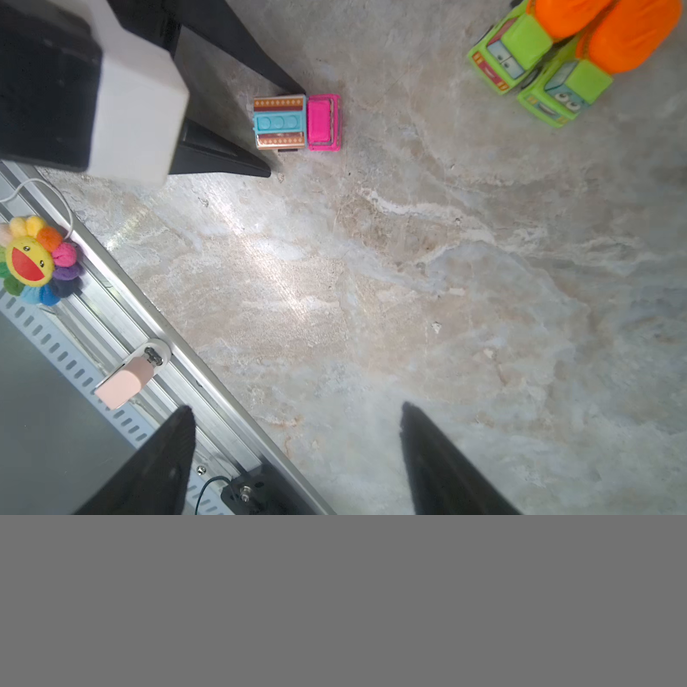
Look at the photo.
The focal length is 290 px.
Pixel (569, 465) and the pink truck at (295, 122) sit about 32.8 cm from each other.
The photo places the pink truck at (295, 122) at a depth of 16.3 cm.
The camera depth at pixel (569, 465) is 26.9 cm.
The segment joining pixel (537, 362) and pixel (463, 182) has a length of 14.1 cm.
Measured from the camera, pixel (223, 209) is 20.3 cm away.
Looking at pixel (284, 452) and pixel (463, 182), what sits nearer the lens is pixel (463, 182).
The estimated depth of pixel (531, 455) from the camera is 26.7 cm.
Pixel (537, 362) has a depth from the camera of 23.9 cm.
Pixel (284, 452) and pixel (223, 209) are 22.6 cm apart.
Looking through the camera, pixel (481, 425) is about 25.9 cm away.
